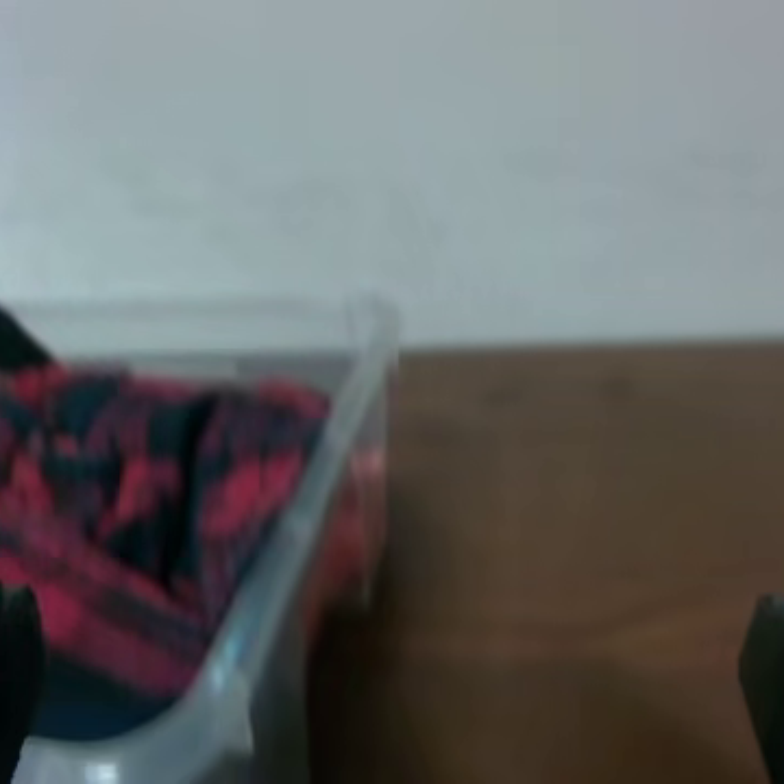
At what distance from the camera does the container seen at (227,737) appear? 14.6cm
Which way to the container from the tool tip, left or right? left
In the wrist camera, up or down from the end effector centerline, how far is the container? down 5.6cm
